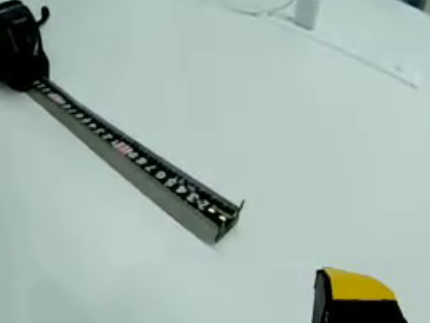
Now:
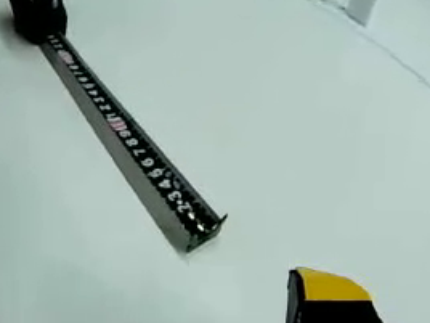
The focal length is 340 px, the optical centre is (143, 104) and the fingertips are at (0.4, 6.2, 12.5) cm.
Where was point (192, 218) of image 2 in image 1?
[213, 212]
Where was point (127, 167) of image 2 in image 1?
[141, 183]
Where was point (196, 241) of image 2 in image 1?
[223, 230]
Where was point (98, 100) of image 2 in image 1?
[99, 131]
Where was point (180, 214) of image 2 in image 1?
[203, 211]
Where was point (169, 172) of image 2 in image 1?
[182, 179]
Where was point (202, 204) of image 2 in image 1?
[220, 199]
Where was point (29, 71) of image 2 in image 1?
[21, 115]
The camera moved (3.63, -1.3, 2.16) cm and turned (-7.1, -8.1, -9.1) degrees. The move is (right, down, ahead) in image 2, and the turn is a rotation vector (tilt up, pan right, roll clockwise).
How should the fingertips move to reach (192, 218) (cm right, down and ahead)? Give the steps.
Match in image 1: (213, 212)
Lens distortion: small
Without the rotation = (213, 212) rotated by (7.1, 8.1, 9.1) degrees = (246, 184)
Shift in x = 246 − 192 = 54 px
Pixels from centre = 246 − 143 = 103 px
Depth = (focal length × move right − pixels from centre × move ahead) / shift = (340 × 3.63 − 103 × 2.16) / 54 = (1234.2 − 222.48) / 54 = 1011.72 / 54 = 18.7 cm
Right of the camera ≈ 2.8 cm
Down from the camera ≈ 6.6 cm
Offset = (right, down, depth) − fingertips = (2.8, 6.6, 18.7) − (0.4, 6.2, 12.5) = (2.4, 0.4, 6.2) cm
Is that point where the fingertips would close? no
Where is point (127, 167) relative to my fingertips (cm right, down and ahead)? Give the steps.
Match in image 1: (141, 183)
Lens distortion: small
Without the rotation = (141, 183) rotated by (7.1, 8.1, 9.1) degrees = (180, 143)
Shift in x = 180 − 127 = 53 px
Pixels from centre = 180 − 143 = 37 px
Depth = (focal length × move right − pixels from centre × move ahead) / shift = (340 × 3.63 − 37 × 2.16) / 53 = (1234.2 − 79.92) / 53 = 1154.28 / 53 = 21.8 cm
Right of the camera = (x − centre x) × depth / focal length = (127 − 143) × 21.8 / 340 = -1.0 cm
Down from the camera = (y − centre y) × depth / focal length = (167 − 104) × 21.8 / 340 = 4.0 cm
Offset = (right, down, depth) − fingertips = (-1.0, 4.0, 21.8) − (0.4, 6.2, 12.5) = (-1.4, -2.2, 9.3) cm
Is that point where the fingertips would close? no
